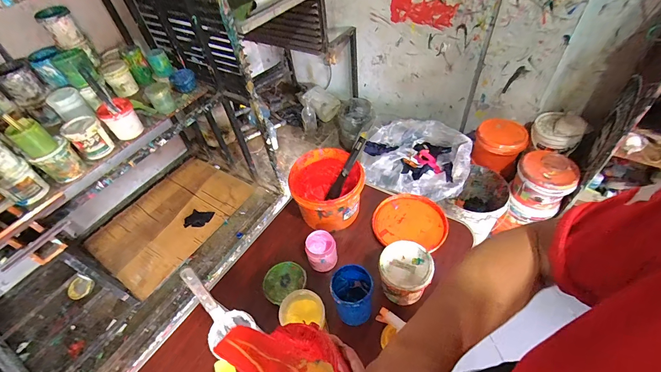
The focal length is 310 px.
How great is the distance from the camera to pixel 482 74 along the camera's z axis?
1472mm

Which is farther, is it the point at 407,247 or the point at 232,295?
the point at 232,295

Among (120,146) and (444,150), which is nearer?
(120,146)

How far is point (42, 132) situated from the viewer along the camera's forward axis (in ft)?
3.390

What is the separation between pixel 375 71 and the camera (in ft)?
6.237

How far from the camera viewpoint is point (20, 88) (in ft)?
4.079

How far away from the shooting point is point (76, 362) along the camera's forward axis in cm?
135.2

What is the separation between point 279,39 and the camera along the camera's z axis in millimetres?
1712

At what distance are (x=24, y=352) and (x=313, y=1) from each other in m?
2.088

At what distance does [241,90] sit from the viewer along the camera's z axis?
1.396m

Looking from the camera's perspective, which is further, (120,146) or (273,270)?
(120,146)

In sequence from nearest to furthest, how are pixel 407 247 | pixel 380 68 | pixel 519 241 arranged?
1. pixel 519 241
2. pixel 407 247
3. pixel 380 68

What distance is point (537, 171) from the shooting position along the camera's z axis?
126.4 cm

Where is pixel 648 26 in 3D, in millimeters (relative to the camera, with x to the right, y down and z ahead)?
(1082, -543, 1047)

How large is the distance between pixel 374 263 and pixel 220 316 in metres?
0.425

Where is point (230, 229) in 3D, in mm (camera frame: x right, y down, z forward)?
(-569, 246, 1748)

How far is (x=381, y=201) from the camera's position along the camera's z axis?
105.7 centimetres

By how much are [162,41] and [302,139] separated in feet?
3.143

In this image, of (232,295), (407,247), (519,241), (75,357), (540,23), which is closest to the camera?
(519,241)

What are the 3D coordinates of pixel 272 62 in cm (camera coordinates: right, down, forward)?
(-47.0, -99.8, 249.6)

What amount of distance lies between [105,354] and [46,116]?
42.28 inches

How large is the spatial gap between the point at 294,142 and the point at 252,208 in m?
0.526

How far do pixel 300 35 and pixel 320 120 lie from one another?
2.138ft
